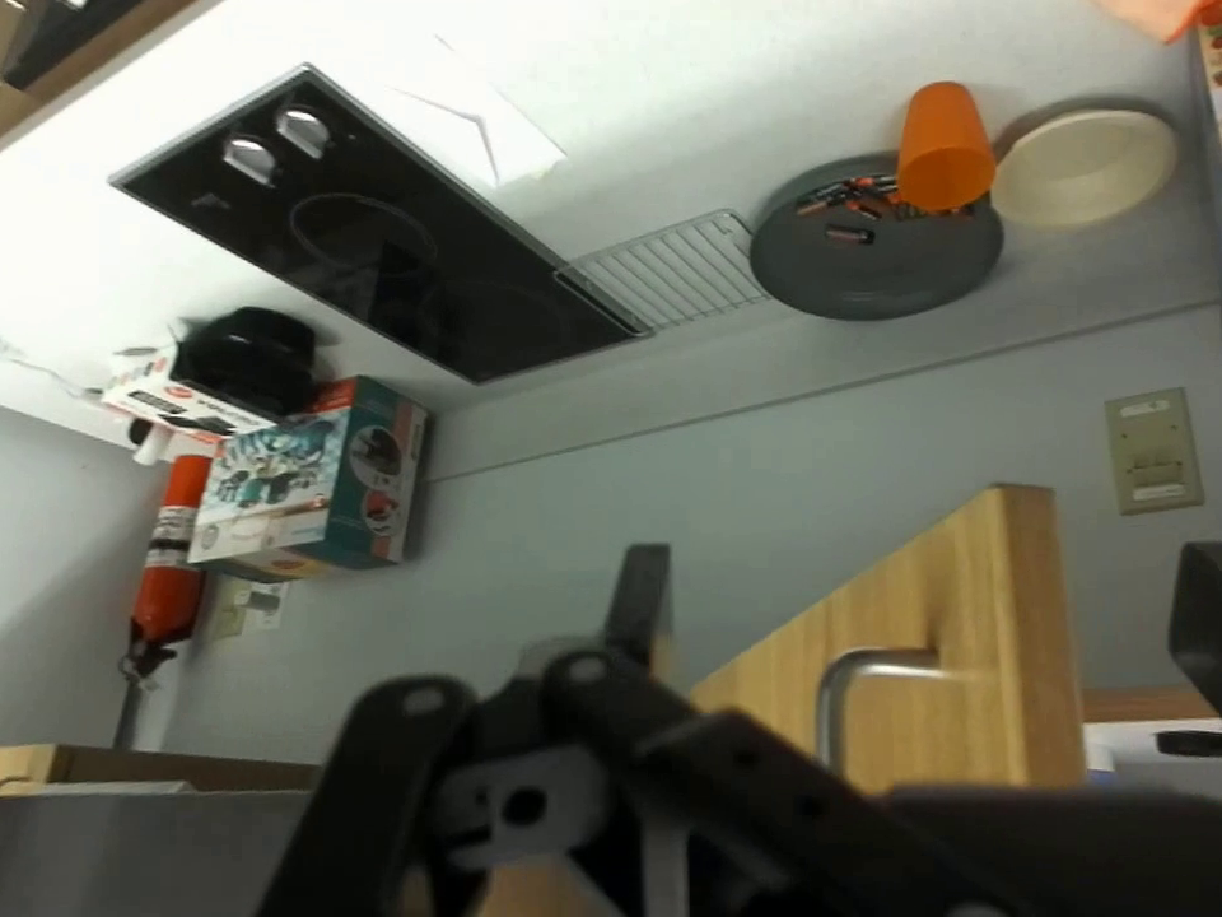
To grasp the orange cup, the gripper must open about 7.4 centimeters.
Seen from the camera, the cooktop lies at a depth of 99.7 centimeters.
